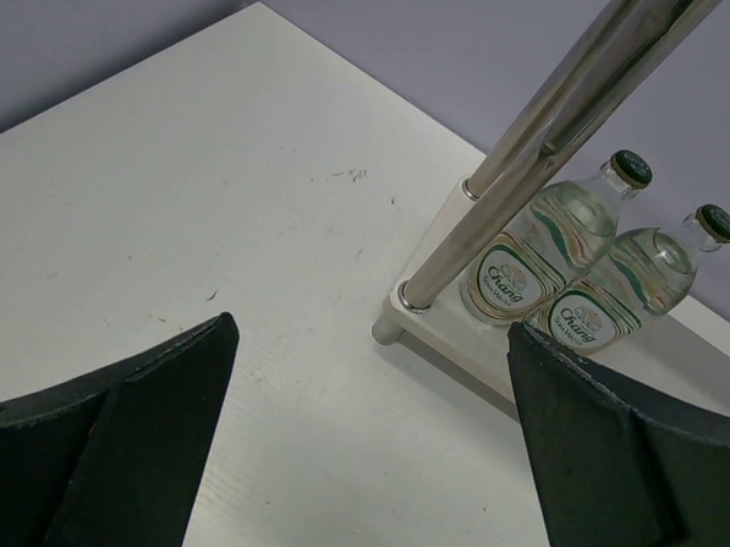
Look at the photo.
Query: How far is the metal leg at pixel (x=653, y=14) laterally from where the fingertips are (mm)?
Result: right: 112 millimeters
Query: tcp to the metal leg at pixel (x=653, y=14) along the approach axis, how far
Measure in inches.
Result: 4.9 inches
